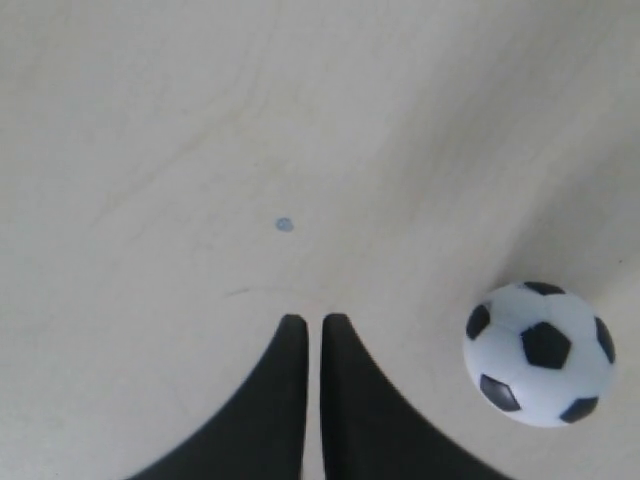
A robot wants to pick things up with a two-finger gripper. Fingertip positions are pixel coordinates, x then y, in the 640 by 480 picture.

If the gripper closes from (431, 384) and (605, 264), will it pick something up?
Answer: Yes

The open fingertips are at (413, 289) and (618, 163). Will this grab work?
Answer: No

